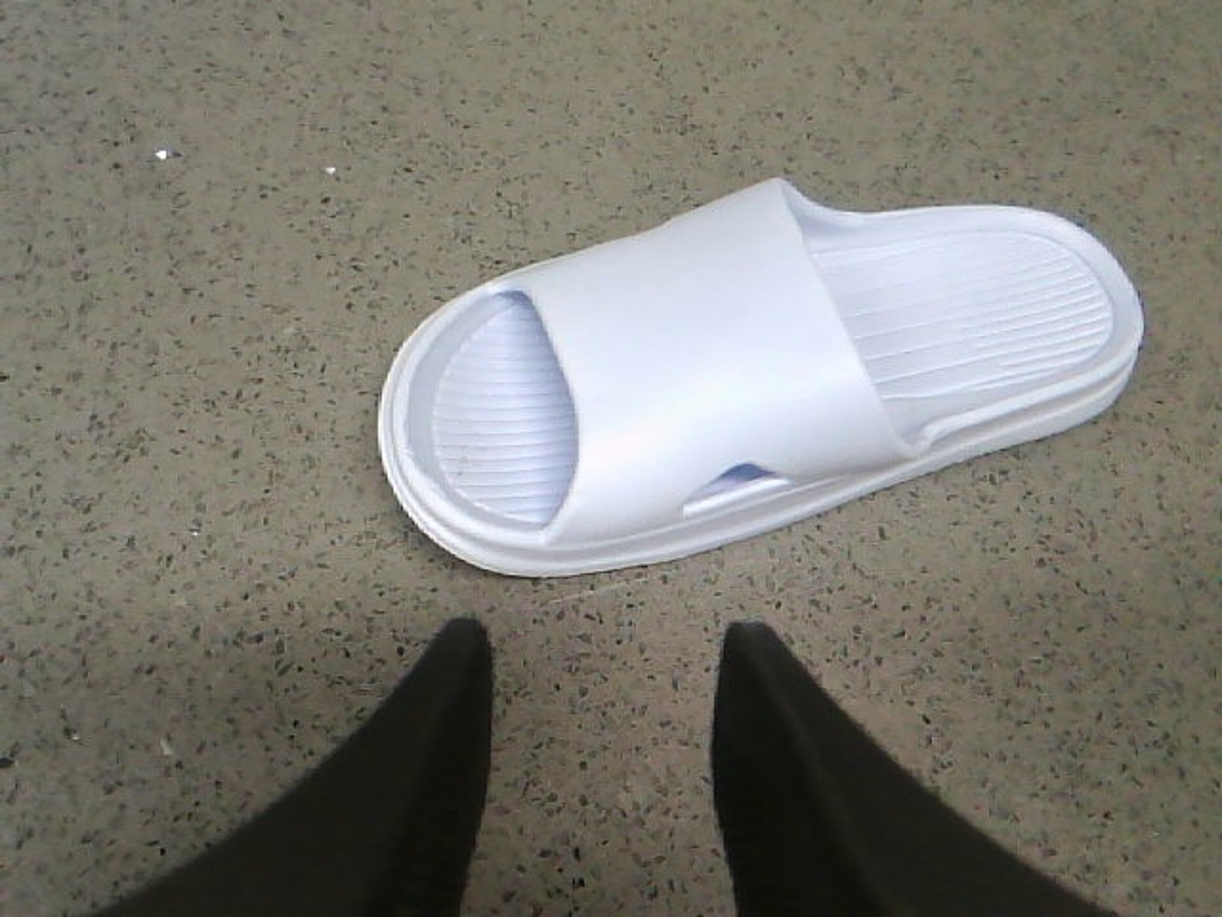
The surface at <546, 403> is 2.2 cm above the floor.
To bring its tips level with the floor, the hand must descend 13.6 cm.
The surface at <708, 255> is 5.0 cm above the floor.
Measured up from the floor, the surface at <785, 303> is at 5.6 cm.
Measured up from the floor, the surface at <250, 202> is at 0.0 cm.
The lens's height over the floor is 25.4 cm.
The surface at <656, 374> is 4.6 cm above the floor.
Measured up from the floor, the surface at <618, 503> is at 3.4 cm.
